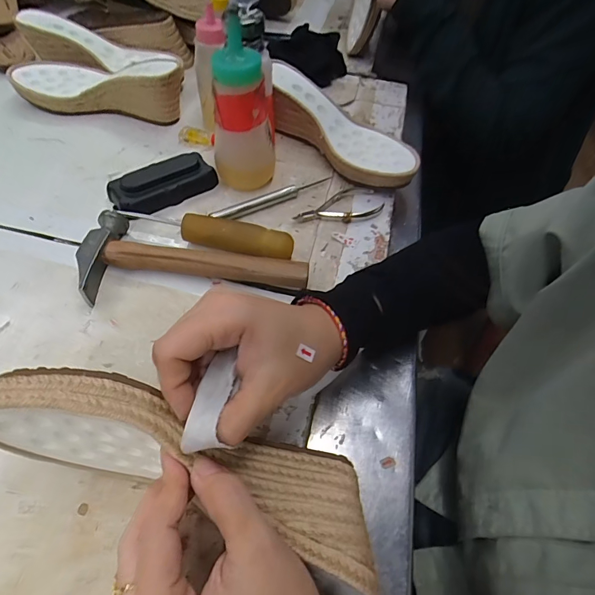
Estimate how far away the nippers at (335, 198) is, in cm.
40.8
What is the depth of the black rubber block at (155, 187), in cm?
40.0
